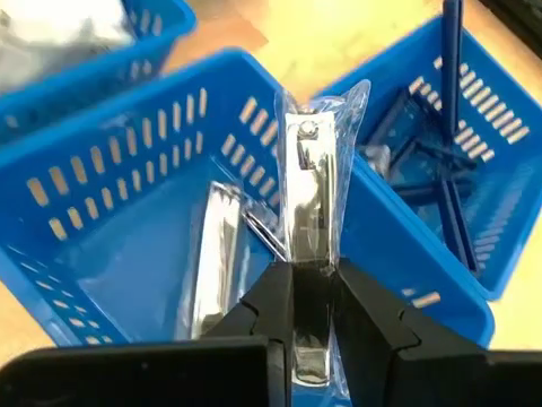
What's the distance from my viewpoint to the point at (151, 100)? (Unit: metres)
0.129 m
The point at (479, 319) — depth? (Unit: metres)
0.137 m
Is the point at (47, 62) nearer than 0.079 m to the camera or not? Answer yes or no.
no
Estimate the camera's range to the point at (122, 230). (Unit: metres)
0.158 m
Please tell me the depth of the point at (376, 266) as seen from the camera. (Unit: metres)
0.162 m
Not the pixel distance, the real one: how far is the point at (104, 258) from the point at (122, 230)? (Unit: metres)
0.014 m
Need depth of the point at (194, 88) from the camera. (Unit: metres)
0.143 m
